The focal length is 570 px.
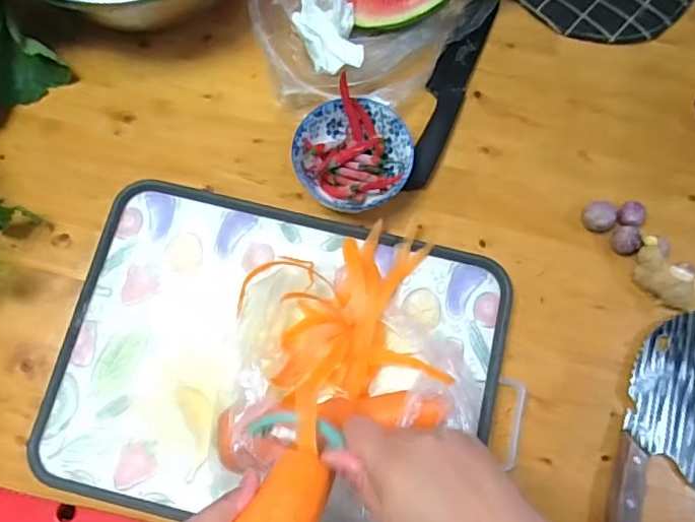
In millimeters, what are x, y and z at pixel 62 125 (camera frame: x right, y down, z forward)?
(-293, -139, 577)

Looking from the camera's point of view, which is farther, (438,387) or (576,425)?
(576,425)

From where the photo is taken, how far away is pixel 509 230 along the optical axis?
0.56m

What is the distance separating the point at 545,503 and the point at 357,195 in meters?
0.32

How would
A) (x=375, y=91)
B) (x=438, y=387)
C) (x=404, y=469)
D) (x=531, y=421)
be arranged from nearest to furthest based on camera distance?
(x=404, y=469) → (x=438, y=387) → (x=531, y=421) → (x=375, y=91)

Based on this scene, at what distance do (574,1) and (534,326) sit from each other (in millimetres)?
357

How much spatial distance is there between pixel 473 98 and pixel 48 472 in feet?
1.76

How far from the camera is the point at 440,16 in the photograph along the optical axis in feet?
1.91

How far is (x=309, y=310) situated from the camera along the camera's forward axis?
514 mm

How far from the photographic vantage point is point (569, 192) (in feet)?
1.86

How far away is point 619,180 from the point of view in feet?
1.89

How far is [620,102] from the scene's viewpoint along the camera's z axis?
1.930 ft

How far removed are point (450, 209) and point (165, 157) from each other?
293 millimetres

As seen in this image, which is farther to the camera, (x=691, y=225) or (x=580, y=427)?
(x=691, y=225)

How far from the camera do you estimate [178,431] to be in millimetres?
490

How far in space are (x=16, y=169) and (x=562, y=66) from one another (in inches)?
22.52

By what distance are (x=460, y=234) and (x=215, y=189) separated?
248mm

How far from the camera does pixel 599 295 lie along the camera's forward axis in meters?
0.55

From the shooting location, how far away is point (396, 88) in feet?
1.89

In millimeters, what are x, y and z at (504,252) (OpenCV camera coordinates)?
(153, -8, 557)

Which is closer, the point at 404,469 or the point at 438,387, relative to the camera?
the point at 404,469

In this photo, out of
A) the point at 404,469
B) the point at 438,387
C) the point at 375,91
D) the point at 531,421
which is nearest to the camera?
the point at 404,469

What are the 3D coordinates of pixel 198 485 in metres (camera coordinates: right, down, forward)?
(-0.126, 0.190, 0.478)
